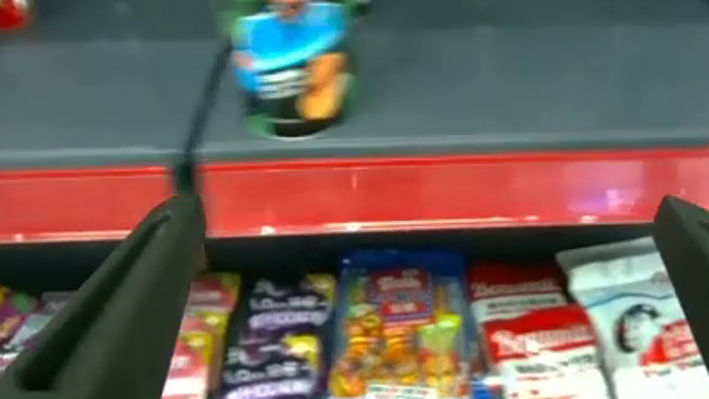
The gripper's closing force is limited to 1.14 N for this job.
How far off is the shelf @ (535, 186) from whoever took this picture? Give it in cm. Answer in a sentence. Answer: The distance from the camera to the shelf @ (535, 186) comes out to 30.9 centimetres.
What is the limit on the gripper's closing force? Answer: The gripper's closing force is limited to 1.14 N.
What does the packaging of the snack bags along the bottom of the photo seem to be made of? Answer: The snack bags seem to be made of thin plastic film.
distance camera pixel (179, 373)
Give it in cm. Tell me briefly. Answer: The camera sees pixel (179, 373) at a depth of 64.7 centimetres.
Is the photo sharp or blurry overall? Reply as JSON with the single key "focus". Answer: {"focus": "blurry"}
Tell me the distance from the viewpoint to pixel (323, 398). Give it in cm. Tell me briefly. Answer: The distance between the lens and pixel (323, 398) is 63.4 centimetres.
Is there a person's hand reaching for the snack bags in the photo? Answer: No, no person's hand is visible in the photo.
